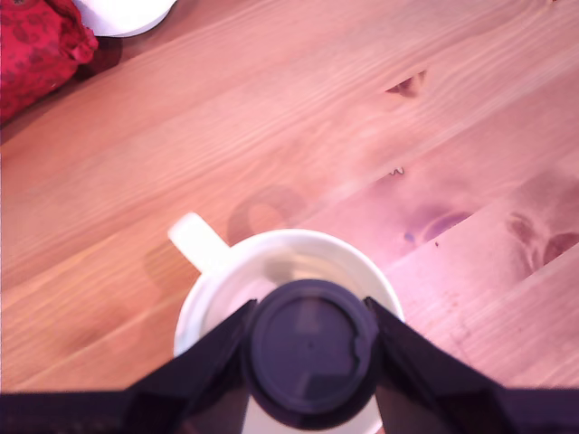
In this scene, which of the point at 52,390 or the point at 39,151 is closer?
the point at 52,390

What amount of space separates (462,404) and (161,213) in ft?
0.648

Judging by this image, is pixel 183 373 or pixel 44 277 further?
pixel 44 277

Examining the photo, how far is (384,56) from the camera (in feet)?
0.855

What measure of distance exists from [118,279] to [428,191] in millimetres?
182

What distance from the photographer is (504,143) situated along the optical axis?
253 millimetres

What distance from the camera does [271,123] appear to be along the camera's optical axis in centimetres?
24.6

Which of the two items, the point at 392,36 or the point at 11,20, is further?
the point at 392,36

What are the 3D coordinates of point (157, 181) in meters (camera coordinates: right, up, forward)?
(-0.077, 0.022, 0.233)

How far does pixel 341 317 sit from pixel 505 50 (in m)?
0.253

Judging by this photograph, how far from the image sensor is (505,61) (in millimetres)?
266

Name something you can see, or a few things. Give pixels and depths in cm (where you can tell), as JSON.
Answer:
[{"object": "dark round coffee capsule", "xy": [311, 353], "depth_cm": 9.2}, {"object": "coffee cup", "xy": [272, 262]}]

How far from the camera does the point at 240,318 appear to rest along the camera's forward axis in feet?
0.366

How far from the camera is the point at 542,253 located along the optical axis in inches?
9.40

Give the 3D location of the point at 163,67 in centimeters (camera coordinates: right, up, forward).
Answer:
(-7.8, 9.3, 24.9)

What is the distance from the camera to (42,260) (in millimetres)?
219

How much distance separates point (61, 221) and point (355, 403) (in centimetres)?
19.9

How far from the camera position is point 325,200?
237mm
